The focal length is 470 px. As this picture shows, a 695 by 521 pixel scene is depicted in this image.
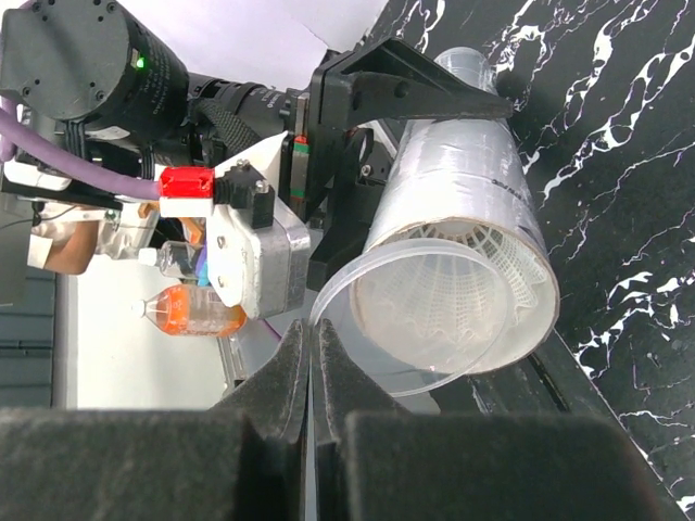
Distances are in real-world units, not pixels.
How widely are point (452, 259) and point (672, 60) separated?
30.9cm

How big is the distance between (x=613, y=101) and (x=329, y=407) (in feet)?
1.334

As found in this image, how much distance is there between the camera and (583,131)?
1.324 feet

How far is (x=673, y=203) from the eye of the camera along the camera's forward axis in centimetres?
34.6

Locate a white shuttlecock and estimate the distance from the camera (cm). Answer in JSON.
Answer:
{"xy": [449, 291], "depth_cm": 17.7}

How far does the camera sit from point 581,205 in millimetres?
399

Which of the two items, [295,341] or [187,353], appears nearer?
[295,341]

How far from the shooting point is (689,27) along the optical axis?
13.83 inches

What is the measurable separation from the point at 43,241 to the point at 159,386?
1.075 meters

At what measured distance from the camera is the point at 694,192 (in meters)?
0.337

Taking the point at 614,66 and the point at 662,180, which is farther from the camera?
the point at 614,66

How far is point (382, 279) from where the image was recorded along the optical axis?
176 mm

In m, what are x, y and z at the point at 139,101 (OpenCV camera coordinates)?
(-0.090, -0.069, 0.198)

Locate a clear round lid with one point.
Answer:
[421, 368]

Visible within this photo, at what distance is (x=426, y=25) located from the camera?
22.53 inches

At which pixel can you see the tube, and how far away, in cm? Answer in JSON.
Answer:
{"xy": [465, 185], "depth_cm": 17.4}

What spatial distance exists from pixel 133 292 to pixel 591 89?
8.444ft

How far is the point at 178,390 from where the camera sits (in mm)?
2288

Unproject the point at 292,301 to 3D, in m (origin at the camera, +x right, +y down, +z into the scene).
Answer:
(-0.023, 0.017, 0.191)

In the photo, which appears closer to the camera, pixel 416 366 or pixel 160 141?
pixel 416 366
